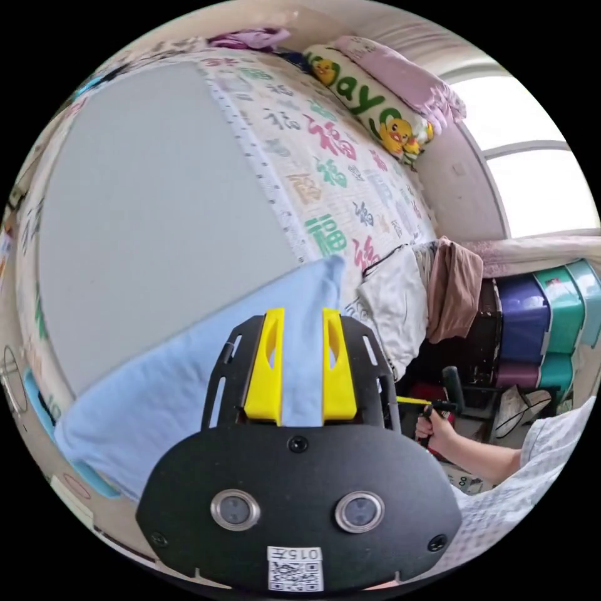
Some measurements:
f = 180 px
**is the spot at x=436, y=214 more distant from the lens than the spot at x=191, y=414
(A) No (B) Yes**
(B) Yes

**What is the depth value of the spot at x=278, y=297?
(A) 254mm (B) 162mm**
(A) 254mm

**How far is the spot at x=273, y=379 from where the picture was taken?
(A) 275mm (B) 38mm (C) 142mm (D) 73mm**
(D) 73mm

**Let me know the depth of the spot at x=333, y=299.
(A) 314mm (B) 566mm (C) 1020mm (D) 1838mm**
(A) 314mm

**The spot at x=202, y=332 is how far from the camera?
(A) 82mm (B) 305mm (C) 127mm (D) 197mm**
(D) 197mm

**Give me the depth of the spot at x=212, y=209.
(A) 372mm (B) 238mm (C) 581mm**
(B) 238mm

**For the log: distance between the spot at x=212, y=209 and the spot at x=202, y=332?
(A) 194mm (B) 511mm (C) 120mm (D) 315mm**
(A) 194mm

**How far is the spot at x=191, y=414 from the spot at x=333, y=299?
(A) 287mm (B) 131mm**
(A) 287mm

